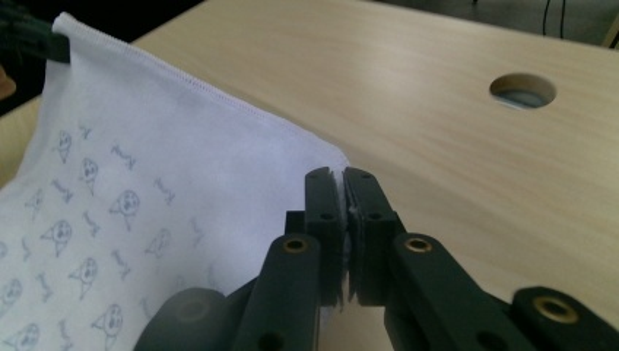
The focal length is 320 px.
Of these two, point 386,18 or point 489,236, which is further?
point 386,18

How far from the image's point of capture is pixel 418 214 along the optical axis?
223 millimetres

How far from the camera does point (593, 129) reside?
0.765 ft

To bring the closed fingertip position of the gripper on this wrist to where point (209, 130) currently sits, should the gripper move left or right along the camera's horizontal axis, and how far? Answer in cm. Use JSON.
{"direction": "left", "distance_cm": 6.5}

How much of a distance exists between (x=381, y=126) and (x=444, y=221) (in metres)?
0.104

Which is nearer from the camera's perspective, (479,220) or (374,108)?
(479,220)

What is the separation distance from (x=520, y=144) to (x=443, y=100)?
2.96 inches

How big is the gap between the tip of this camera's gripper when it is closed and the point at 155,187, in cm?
12.5

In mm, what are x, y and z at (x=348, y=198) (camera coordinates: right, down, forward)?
(12, 7, 94)

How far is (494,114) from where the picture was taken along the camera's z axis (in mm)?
263

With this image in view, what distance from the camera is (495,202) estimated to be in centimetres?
21.6

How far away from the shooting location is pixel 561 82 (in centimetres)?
26.7

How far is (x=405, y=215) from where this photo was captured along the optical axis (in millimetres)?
225

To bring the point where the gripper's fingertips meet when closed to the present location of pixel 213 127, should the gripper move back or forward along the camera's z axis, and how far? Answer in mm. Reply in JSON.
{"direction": "forward", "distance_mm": 65}

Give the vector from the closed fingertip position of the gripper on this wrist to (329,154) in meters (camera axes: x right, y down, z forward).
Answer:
(0.000, -0.015, 0.024)

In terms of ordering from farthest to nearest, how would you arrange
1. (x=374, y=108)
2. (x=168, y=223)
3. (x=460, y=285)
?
(x=374, y=108) → (x=168, y=223) → (x=460, y=285)

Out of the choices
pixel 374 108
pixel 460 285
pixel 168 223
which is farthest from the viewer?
pixel 374 108

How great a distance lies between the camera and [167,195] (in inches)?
7.27

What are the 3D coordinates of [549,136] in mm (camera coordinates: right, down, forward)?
(181, -29, 237)

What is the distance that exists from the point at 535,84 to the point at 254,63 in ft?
0.981

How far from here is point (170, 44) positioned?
0.492 metres

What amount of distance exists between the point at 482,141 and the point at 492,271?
0.107 meters

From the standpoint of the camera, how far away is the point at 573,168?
21.8 cm

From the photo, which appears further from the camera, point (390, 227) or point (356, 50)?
point (356, 50)

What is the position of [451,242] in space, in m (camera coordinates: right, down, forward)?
(0.093, 0.044, 0.206)

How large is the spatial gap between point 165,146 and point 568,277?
24.4 centimetres

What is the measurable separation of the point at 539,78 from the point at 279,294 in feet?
1.050
